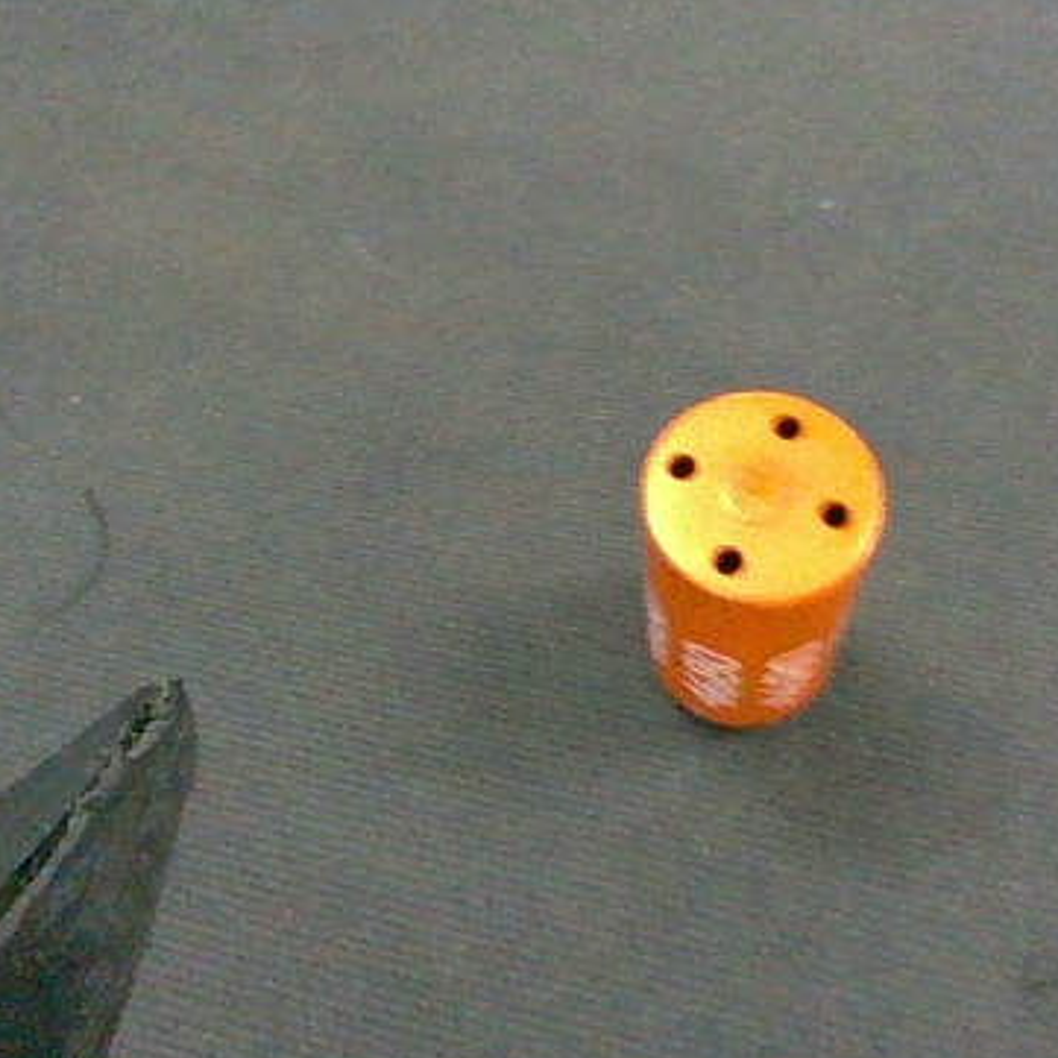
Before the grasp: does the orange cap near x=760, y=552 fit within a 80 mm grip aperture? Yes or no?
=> yes
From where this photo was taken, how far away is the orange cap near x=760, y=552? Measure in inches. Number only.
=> 8.3
